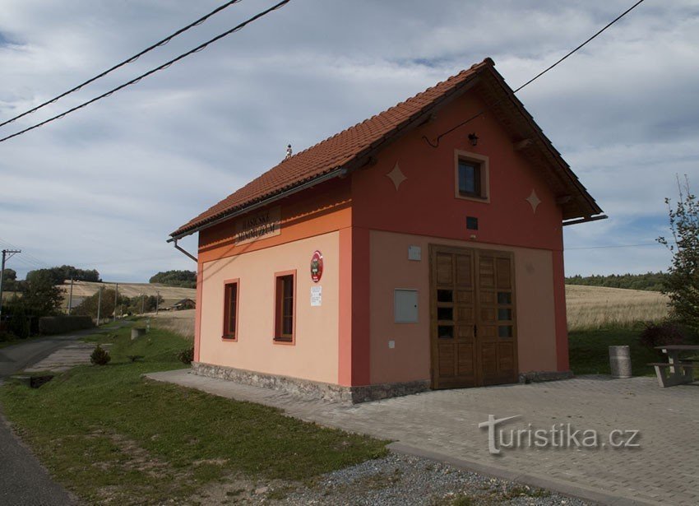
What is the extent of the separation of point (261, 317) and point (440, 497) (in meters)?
7.96

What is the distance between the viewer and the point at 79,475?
601cm

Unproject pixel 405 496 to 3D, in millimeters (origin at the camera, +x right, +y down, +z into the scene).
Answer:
(490, 2118, 4684)

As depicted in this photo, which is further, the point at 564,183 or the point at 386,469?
the point at 564,183

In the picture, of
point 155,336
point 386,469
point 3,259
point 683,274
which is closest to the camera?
point 386,469

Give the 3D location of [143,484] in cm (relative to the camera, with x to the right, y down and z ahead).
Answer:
(-216, 243, 565)

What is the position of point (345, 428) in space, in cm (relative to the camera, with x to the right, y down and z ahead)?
(-5, 236, 724)

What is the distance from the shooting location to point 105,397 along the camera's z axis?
11.5 metres

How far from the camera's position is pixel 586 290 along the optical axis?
1736 inches

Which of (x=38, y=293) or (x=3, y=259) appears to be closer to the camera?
(x=3, y=259)

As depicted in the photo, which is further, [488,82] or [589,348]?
[589,348]

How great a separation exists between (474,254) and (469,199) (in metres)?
1.17

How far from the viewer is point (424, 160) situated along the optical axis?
1070 cm

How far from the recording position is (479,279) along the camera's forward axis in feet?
36.6

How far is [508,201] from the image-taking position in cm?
1211

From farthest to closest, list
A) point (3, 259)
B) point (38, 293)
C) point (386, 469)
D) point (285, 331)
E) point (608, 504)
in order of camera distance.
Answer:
1. point (38, 293)
2. point (3, 259)
3. point (285, 331)
4. point (386, 469)
5. point (608, 504)

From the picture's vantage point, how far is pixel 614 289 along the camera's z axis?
1828 inches

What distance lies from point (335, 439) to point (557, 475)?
9.00 feet

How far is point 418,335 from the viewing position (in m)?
10.0

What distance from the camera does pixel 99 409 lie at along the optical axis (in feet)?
34.1

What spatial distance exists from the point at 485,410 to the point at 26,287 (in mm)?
60139

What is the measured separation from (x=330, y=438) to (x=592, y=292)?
40.4 m

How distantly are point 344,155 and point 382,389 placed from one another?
414 cm
